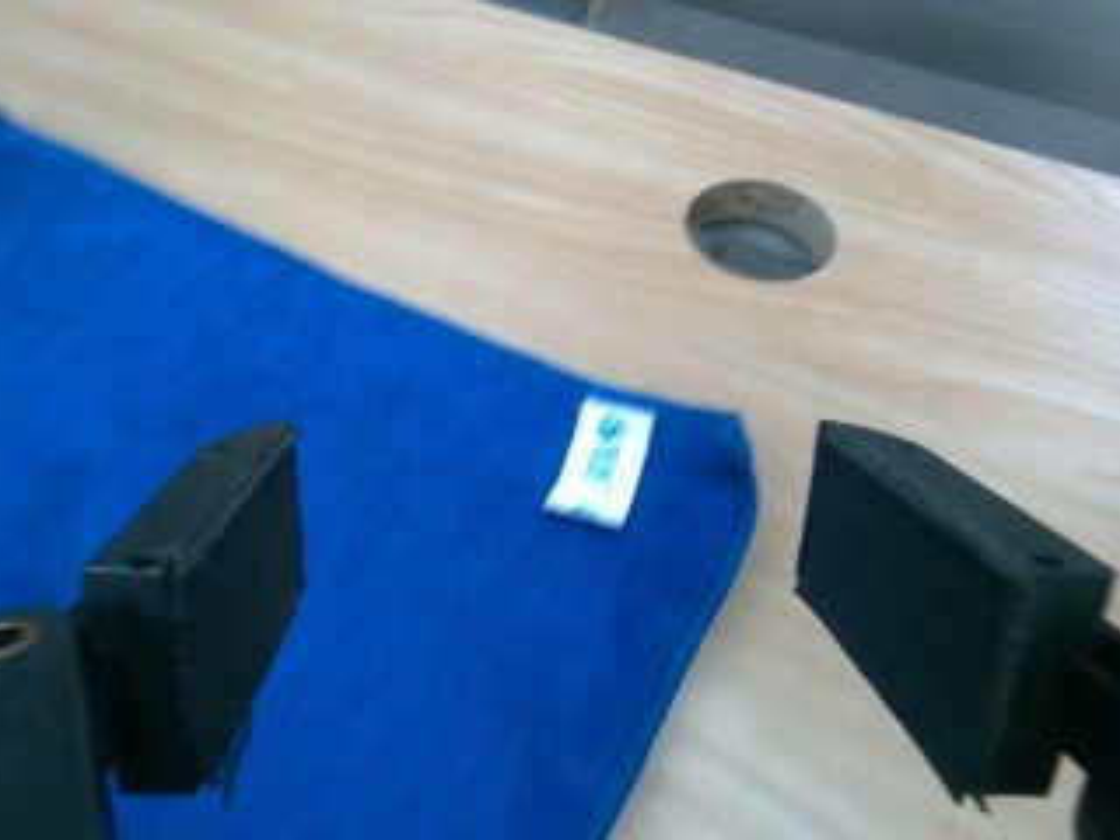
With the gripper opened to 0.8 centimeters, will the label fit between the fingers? No
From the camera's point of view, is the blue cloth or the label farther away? The blue cloth
